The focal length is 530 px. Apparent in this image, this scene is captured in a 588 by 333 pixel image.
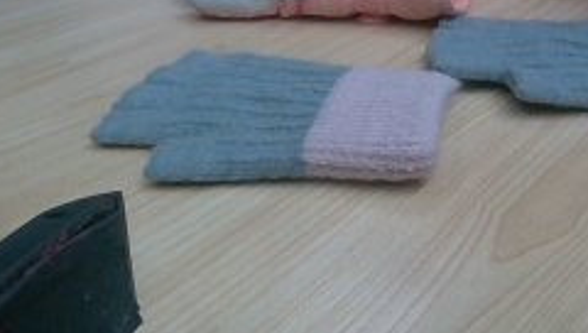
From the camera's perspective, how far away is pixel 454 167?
215 millimetres

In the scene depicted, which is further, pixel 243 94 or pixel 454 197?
pixel 243 94

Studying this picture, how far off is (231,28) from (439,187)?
0.699 feet

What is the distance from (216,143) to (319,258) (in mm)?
77

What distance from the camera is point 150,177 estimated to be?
22.4 centimetres

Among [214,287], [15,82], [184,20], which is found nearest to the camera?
[214,287]

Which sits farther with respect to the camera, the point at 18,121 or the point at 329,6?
the point at 329,6

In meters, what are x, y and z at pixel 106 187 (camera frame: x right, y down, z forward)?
(-0.077, 0.009, 0.227)

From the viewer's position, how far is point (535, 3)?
358 mm

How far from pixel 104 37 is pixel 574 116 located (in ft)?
0.966

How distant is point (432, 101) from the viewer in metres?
0.229

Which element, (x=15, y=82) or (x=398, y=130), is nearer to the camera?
(x=398, y=130)

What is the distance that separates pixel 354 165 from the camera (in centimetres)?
20.9

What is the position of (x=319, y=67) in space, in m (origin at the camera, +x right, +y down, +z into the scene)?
(0.014, -0.051, 0.278)

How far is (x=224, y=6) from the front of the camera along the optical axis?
14.37 inches

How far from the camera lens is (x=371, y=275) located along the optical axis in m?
0.171

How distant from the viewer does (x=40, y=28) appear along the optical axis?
399mm

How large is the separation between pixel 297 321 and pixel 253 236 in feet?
0.142

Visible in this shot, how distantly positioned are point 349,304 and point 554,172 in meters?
0.106

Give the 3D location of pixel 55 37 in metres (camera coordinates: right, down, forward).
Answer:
(-0.159, -0.086, 0.378)

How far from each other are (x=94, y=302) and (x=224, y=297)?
9.3 centimetres

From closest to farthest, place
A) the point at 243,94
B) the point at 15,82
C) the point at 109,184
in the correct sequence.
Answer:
the point at 109,184
the point at 243,94
the point at 15,82

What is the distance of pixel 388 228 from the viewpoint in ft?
0.619
